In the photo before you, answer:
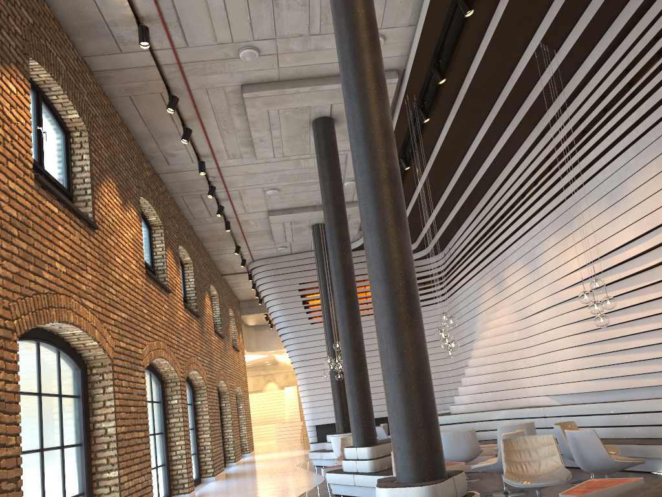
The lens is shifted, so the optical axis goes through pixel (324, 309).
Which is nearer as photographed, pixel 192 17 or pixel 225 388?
pixel 192 17

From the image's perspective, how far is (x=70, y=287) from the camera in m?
6.09

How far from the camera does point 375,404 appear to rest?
16.8 meters

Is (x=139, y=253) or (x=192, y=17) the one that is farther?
(x=139, y=253)

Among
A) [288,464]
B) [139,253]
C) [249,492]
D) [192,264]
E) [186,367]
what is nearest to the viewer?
[139,253]

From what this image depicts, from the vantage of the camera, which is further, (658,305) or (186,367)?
(186,367)

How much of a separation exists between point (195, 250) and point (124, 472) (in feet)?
26.6

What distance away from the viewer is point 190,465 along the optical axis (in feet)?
35.8

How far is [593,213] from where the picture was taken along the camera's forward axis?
307 inches

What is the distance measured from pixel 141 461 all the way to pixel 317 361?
32.1 ft

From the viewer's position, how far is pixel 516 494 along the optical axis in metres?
6.98

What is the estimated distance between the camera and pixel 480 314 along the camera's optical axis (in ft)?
43.3

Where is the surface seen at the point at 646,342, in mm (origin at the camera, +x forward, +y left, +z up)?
(7566, -4280, -421)

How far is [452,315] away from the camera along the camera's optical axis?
15.7 meters

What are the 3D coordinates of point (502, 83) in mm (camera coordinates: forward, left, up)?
(8546, -2673, 3401)

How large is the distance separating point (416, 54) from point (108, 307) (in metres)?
5.36

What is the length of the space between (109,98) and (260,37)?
8.31 feet

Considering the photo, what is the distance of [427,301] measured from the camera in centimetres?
1668

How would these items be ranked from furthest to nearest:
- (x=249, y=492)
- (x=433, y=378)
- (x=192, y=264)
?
(x=433, y=378)
(x=192, y=264)
(x=249, y=492)

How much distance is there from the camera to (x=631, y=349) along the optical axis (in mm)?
7883

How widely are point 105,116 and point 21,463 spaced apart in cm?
531

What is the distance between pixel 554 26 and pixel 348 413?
9341mm

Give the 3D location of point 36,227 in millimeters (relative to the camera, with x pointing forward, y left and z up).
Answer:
(5446, 2750, 790)
